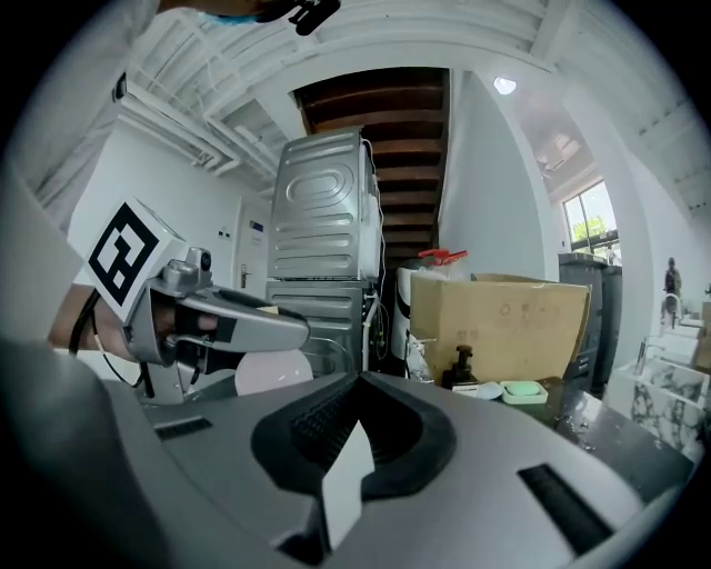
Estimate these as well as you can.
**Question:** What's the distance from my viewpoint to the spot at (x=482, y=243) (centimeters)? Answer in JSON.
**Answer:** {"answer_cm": 103}

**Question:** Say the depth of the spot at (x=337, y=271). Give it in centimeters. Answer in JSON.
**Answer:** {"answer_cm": 72}

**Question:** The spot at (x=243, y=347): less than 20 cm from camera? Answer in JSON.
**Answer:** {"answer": true}

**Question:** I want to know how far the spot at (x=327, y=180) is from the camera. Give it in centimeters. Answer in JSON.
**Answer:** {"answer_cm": 73}

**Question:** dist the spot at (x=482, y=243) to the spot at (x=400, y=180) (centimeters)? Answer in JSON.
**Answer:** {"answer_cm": 103}

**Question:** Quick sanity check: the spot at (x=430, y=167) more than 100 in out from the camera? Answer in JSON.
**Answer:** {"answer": false}

